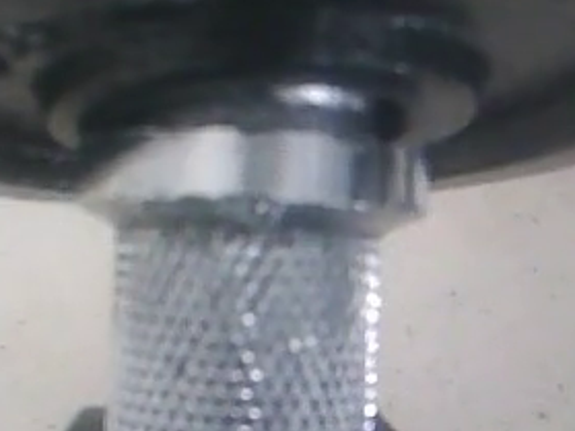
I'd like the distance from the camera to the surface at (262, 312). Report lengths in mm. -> 89 mm
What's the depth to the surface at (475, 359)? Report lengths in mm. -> 180 mm
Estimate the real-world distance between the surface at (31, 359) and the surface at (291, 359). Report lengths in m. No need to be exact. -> 0.09 m
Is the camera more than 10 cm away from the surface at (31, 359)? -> Yep
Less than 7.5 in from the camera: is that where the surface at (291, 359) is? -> Yep
